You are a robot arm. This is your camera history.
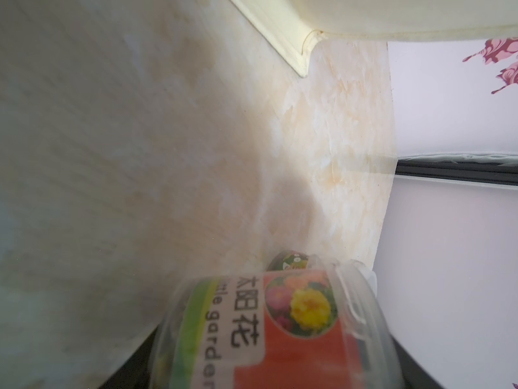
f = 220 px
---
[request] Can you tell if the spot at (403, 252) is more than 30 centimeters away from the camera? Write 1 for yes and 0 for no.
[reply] 1
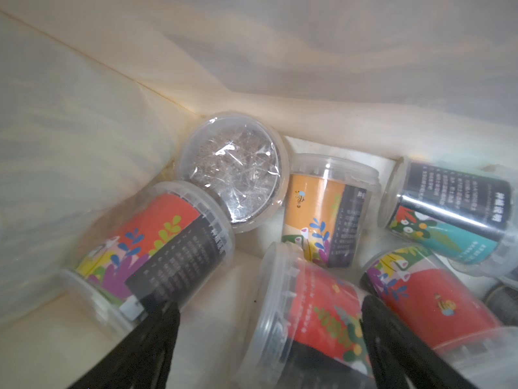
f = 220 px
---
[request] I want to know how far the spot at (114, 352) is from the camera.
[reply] Around 7.0 centimeters
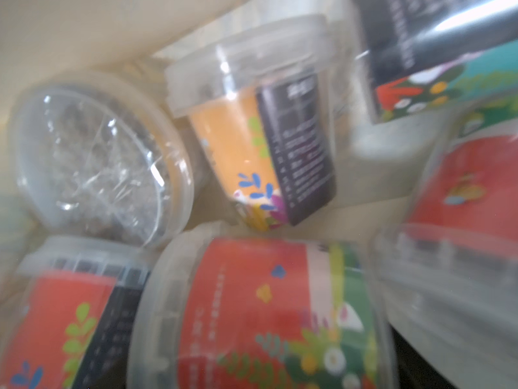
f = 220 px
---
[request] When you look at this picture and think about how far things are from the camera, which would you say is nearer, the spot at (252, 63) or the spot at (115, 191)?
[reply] The spot at (252, 63)
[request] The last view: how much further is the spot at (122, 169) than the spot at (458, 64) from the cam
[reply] Around 3.4 centimeters
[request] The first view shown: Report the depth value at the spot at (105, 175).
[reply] Around 8.4 centimeters
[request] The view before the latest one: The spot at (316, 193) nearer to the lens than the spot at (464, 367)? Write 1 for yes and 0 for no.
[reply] 0
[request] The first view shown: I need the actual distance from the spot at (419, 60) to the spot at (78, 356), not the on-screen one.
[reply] Around 55.9 centimeters
